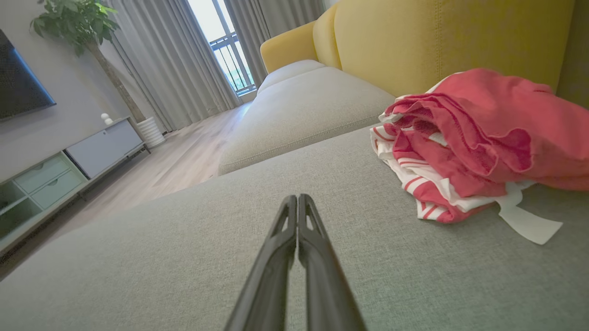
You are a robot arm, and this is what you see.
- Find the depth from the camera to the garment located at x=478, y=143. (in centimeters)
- 16.5 cm
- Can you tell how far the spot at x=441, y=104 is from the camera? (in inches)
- 7.3 in
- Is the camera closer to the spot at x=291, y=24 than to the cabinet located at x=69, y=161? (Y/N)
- N
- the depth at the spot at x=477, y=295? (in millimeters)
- 141 mm
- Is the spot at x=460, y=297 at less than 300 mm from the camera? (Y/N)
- Y
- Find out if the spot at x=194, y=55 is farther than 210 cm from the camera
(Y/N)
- Y
